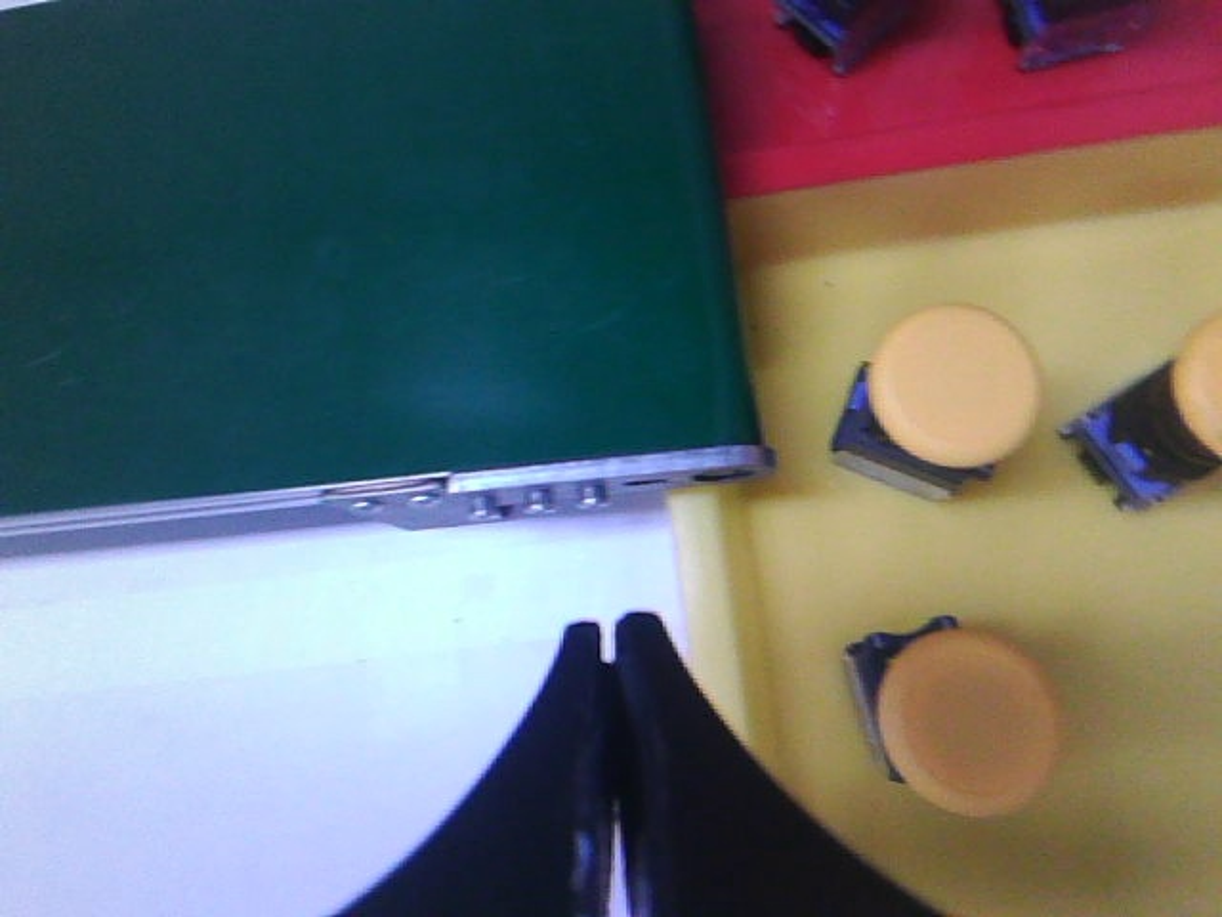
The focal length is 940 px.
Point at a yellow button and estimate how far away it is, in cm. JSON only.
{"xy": [951, 371], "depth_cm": 21.7}
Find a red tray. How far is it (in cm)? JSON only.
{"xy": [940, 96], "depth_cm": 30.9}
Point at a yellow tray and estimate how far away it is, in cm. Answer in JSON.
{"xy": [1093, 247], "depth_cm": 29.5}
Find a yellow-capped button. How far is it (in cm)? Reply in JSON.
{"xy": [1198, 363], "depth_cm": 21.4}
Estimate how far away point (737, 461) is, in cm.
22.7
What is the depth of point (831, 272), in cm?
30.2
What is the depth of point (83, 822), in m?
0.296
